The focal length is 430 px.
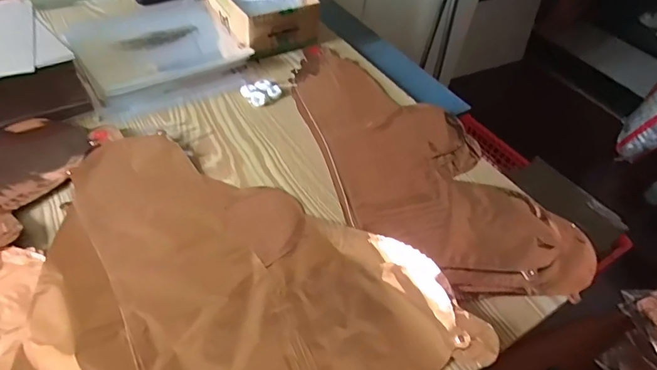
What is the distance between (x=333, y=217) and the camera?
1.556ft

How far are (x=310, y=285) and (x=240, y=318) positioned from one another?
0.236ft

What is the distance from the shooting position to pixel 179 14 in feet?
2.379

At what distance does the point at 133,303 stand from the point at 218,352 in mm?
92

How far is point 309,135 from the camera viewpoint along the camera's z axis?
0.566 meters

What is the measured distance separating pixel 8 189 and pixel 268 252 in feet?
0.944

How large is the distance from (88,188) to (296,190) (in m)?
0.229

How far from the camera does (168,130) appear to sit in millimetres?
551

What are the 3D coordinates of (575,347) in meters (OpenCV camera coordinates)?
(0.425, 0.280, 0.741)

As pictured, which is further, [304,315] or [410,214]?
[410,214]

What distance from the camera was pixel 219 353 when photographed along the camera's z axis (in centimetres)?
36.4

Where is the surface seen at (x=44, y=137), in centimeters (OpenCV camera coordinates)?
(-34.4, -5.8, 52.0)

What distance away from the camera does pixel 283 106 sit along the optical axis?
1.967ft

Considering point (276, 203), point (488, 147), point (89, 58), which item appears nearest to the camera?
point (276, 203)

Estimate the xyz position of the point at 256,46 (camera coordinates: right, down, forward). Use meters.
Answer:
(-0.109, -0.212, 0.655)

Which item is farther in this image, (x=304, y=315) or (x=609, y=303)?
(x=609, y=303)

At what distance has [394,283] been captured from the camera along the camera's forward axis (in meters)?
0.415

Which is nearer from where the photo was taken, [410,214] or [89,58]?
[410,214]

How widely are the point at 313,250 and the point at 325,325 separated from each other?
83mm

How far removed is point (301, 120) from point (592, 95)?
2.389 m

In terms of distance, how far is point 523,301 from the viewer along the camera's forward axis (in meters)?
0.422

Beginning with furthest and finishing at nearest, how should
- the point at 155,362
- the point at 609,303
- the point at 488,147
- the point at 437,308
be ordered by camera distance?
1. the point at 488,147
2. the point at 609,303
3. the point at 437,308
4. the point at 155,362

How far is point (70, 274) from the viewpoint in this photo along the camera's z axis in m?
0.398
